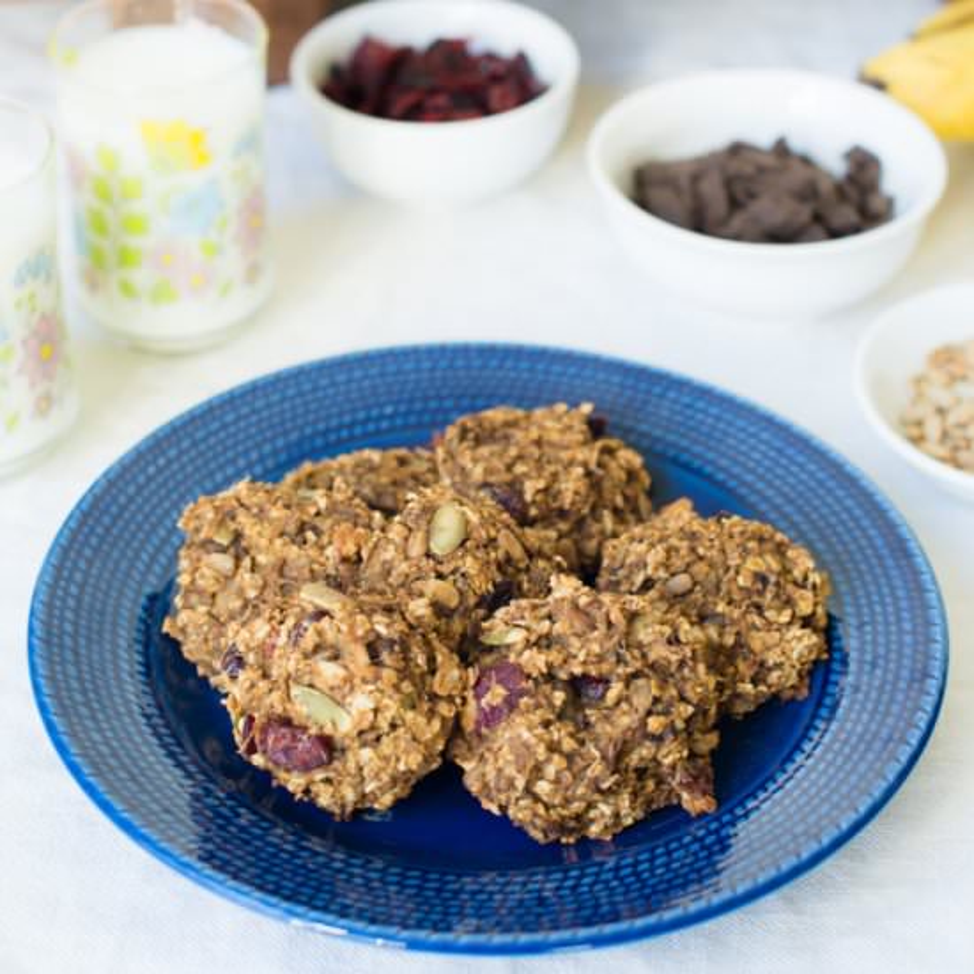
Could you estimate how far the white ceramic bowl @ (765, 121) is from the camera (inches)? 31.0 in or so.
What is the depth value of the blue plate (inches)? Its depth is about 22.4 in.
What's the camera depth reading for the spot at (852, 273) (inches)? It's about 28.3 in away.
